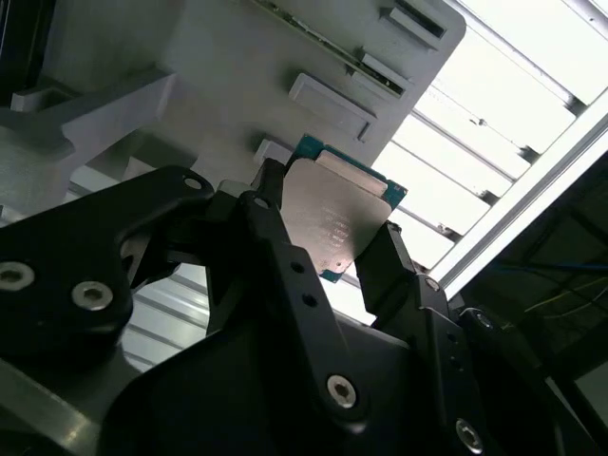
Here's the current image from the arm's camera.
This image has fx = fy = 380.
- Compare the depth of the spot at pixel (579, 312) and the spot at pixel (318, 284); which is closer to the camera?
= spot at pixel (318, 284)
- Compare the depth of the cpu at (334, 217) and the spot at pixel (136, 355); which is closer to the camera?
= cpu at (334, 217)
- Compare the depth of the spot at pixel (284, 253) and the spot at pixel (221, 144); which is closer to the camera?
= spot at pixel (284, 253)
